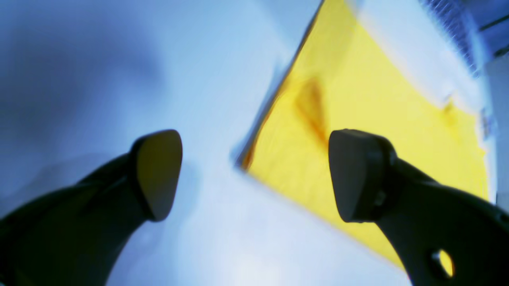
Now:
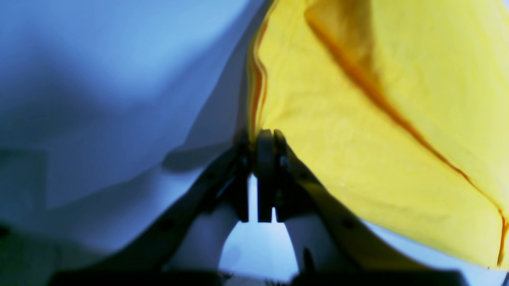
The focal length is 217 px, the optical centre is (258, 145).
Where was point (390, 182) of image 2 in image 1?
out of view
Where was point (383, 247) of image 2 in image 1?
on the gripper
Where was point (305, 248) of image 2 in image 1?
on the gripper
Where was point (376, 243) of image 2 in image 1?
on the gripper
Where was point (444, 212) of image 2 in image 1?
out of view
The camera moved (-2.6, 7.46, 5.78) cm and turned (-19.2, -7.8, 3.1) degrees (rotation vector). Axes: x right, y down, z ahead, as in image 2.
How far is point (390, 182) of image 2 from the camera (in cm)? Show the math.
In image 1: out of view, so can't triangulate
Depth ≈ 17.9 cm
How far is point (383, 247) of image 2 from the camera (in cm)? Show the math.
In image 1: it moves with the camera, so can't triangulate
Depth ≈ 5.4 cm
